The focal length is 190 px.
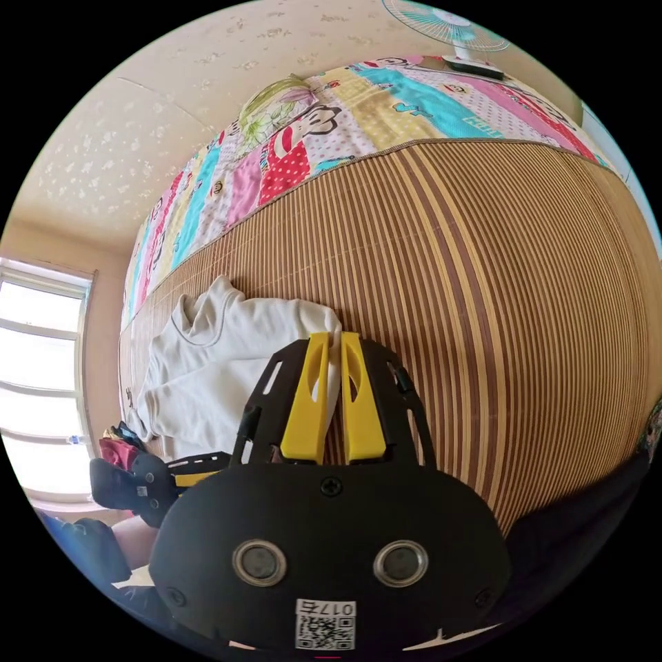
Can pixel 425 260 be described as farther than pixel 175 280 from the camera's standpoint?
No

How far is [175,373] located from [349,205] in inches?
16.51

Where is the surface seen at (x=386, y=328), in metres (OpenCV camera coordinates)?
(0.050, -0.009, 0.174)

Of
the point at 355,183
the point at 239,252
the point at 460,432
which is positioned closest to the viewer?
the point at 460,432

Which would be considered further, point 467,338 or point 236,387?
point 236,387

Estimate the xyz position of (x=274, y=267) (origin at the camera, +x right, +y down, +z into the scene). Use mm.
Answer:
(-77, -95, 241)

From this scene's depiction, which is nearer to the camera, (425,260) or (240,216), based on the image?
(425,260)

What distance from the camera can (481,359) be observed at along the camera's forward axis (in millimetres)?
135

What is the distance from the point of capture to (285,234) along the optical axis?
243 mm

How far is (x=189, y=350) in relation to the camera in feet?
0.933

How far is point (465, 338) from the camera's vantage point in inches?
5.62

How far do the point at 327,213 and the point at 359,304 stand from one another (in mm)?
132

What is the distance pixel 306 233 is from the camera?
8.92 inches

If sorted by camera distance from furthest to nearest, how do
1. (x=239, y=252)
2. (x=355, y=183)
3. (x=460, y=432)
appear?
(x=239, y=252), (x=355, y=183), (x=460, y=432)

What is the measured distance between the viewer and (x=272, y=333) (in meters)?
0.206

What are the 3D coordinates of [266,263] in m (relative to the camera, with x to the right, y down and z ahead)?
(-0.092, -0.106, 0.250)

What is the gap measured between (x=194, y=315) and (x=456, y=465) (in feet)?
1.361

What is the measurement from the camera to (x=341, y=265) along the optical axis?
0.198m

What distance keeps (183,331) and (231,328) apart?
0.139 m

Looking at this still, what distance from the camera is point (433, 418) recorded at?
14.9 centimetres

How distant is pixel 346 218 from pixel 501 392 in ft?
0.788

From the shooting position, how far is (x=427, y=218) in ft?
0.528

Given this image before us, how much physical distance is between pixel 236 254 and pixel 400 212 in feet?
0.849
